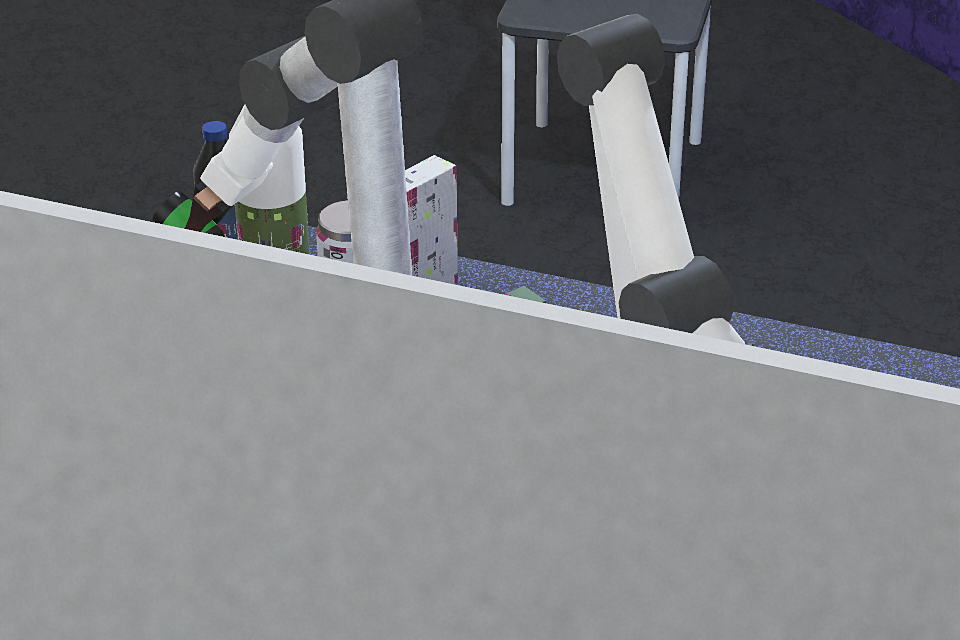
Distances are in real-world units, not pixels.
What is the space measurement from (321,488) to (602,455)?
0.910 ft

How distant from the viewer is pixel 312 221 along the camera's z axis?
4334mm

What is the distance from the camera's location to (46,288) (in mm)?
1672

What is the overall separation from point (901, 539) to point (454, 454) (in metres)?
0.374

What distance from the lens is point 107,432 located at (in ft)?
5.723

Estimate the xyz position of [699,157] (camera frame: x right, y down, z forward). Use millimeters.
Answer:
(525, -388, 4570)

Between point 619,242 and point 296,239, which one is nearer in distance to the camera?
point 619,242

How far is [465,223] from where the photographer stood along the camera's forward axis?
4.326 metres

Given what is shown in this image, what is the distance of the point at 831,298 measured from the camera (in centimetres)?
407.4

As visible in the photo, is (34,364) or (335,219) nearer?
(34,364)

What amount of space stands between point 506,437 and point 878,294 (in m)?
2.648

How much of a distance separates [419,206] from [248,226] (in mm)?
210

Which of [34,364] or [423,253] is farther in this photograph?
[423,253]

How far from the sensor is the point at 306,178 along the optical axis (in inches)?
176.86

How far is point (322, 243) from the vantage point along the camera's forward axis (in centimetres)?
230.7

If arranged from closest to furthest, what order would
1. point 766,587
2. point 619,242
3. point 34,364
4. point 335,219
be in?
1. point 766,587
2. point 34,364
3. point 619,242
4. point 335,219

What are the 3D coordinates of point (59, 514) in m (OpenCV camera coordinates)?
(-0.403, 0.186, 1.831)

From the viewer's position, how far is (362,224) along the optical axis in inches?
78.85

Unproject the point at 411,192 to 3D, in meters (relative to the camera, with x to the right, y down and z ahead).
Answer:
(-0.083, -0.154, 2.313)

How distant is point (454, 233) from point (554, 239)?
187.0 cm

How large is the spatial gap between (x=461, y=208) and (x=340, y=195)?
0.287 m

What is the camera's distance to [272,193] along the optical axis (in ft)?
7.542

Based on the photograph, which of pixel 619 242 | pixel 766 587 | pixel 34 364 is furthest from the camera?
pixel 619 242
